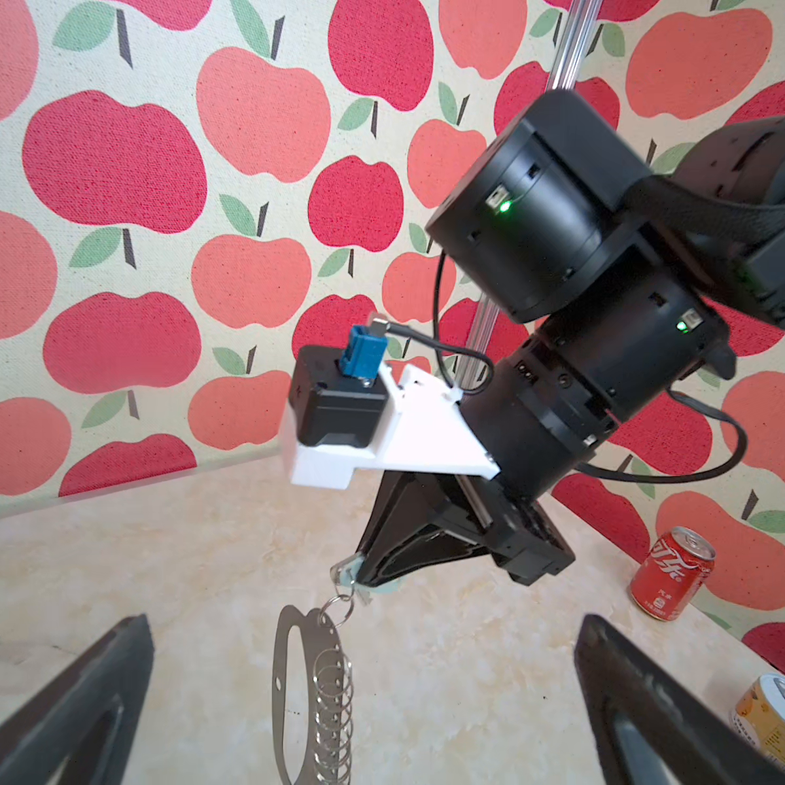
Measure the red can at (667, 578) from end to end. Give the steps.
Real size ≈ 12.5 cm
Edge pixels: (644, 611), (699, 535)
Size in the image = √((699 - 644)² + (611 - 535)²) = 94 px
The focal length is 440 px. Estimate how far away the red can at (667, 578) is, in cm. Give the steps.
Depth = focal length × real size / size in the image = 440 × 12.5 / 94 = 58.5 cm
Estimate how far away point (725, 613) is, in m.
0.690
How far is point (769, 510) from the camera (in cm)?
63.9
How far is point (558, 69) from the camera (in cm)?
80.5
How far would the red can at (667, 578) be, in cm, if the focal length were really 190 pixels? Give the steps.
Depth = focal length × real size / size in the image = 190 × 12.5 / 94 = 25.3 cm
